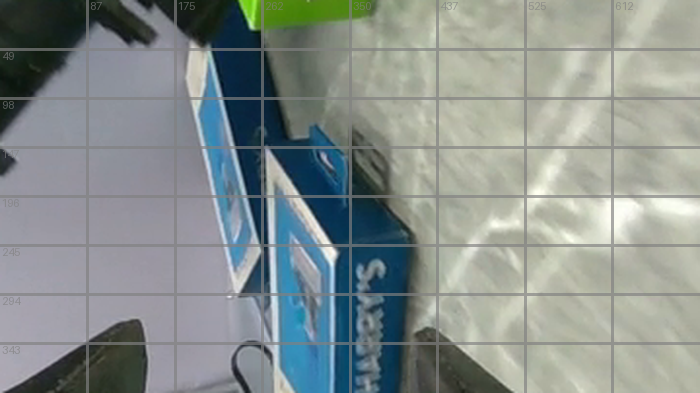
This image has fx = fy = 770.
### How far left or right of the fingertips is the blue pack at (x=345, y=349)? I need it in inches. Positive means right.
+1.0

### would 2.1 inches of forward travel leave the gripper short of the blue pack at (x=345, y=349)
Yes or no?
Yes

